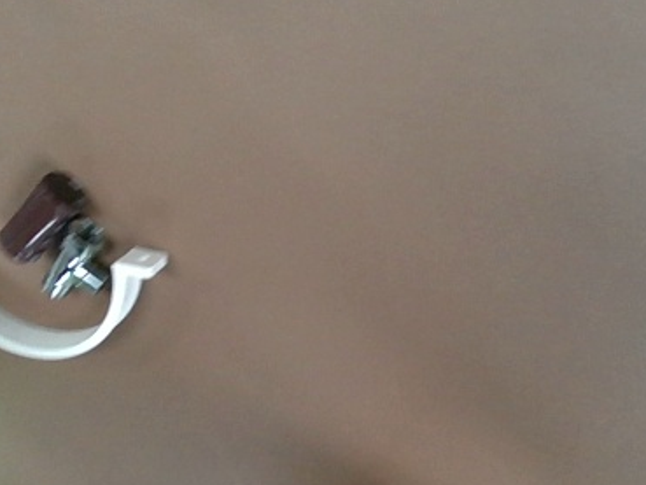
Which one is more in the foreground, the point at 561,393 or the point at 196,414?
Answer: The point at 561,393
